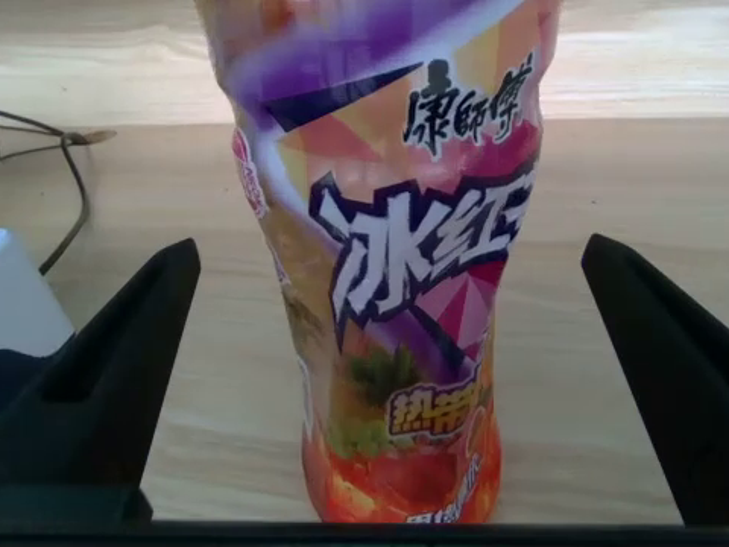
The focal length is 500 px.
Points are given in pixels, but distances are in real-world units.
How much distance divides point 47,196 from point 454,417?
44.5cm

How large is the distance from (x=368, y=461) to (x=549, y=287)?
166mm

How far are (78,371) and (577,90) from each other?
441mm

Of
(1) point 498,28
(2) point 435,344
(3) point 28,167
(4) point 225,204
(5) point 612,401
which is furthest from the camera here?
(3) point 28,167

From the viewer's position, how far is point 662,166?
35.3 cm

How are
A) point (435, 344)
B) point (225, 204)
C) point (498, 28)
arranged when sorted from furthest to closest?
point (225, 204), point (435, 344), point (498, 28)

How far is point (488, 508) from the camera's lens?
0.507ft

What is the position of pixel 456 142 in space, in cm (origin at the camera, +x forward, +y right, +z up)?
(7.6, 1.4, 2.0)

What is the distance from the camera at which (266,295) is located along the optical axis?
275 millimetres

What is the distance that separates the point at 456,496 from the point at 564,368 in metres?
0.100

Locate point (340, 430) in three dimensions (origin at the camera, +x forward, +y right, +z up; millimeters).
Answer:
(122, -6, -39)

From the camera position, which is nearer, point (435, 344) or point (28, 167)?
point (435, 344)

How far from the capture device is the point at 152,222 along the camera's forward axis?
36.9 centimetres

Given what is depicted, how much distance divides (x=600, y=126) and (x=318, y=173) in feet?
1.343

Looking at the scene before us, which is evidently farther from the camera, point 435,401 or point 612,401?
point 612,401

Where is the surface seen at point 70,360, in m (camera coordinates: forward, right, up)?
(0.080, -0.048, -0.014)

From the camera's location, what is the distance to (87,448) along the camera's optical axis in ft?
0.221

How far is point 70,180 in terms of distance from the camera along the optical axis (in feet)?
1.490

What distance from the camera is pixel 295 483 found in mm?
179

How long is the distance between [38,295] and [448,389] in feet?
0.696

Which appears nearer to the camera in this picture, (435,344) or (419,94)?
(419,94)

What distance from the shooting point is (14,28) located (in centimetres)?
51.0

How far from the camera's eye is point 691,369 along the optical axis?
0.083 metres
